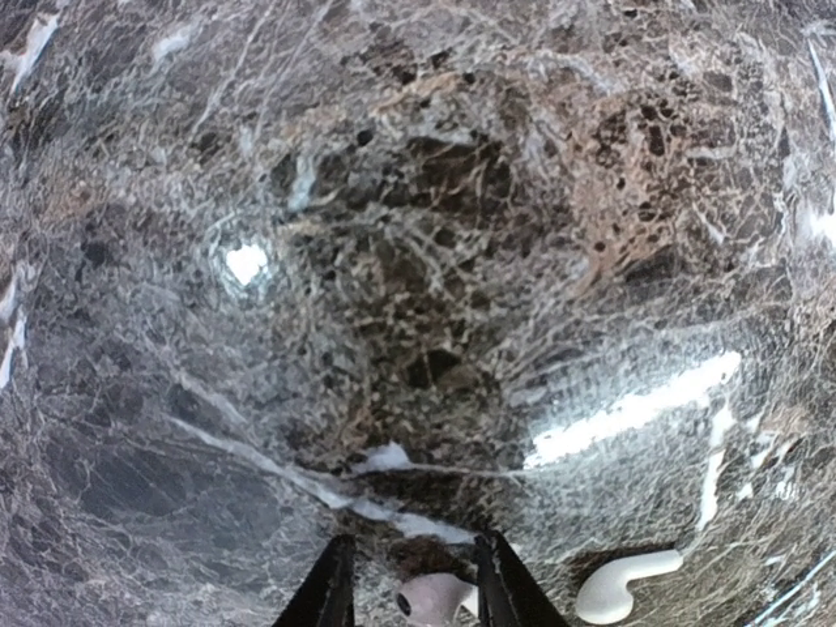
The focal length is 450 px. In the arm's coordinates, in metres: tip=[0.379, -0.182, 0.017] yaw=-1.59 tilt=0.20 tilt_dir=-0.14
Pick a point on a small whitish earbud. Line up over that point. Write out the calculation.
Small whitish earbud: at (431, 600)
Going straight down, the gripper lands at: (417, 548)
Gap right in the picture ~ 0.003 m
Gap up in the picture ~ -0.014 m
Picture right, in the arm's axes = (cos(yaw), sin(yaw)) = (cos(-1.59), sin(-1.59)) = (-0.019, -1.000)
Picture up, in the arm's axes = (-sin(yaw), cos(yaw)) = (1.000, -0.019)
Move = gap right * picture right + gap up * picture up = 0.003 * (-0.019, -1.000) + (-0.014) * (1.000, -0.019) = (-0.014, -0.003) m
New position = tip + move = (0.379, -0.182) + (-0.014, -0.003) = (0.365, -0.185) m
Length of the move = sqrt((-0.014)**2 + (-0.003)**2) = 0.014 m
Lined up to begin with (within 0.02 m)? 0.014 < 0.02, so yes
